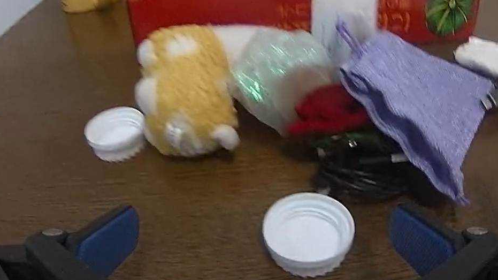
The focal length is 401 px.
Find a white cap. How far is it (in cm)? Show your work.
Pixel: (308, 233)
Opposite edges: (261, 234), (354, 234)
Size in the image = 354 − 261 = 93 px
Real size ≈ 4.2 cm
Distance from the camera = focal length × real size / size in the image = 401 × 4.2 / 93 = 18.1 cm
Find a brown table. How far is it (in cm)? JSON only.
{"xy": [17, 72], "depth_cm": 37.0}
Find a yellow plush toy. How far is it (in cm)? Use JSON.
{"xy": [185, 94], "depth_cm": 21.6}
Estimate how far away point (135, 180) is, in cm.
22.8
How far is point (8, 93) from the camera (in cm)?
33.0
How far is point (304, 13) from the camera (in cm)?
31.8
